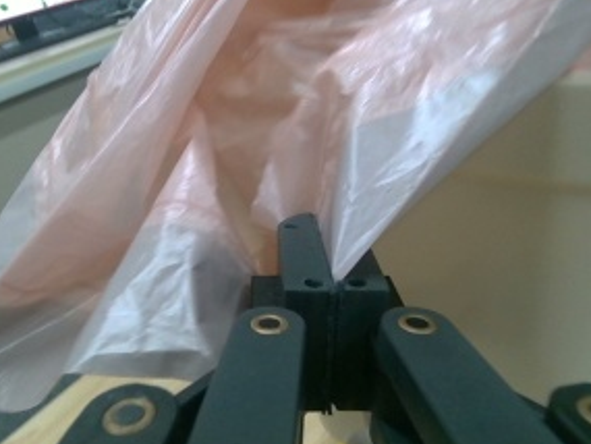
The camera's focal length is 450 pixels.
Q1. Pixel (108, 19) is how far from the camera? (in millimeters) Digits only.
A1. 1547

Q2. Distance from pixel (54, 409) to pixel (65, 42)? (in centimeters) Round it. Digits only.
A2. 135

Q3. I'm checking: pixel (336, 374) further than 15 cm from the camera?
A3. no

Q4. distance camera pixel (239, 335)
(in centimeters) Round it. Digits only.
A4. 7

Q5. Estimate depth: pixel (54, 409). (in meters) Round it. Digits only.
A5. 0.40

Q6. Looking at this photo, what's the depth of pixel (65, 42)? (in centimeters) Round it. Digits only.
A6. 139

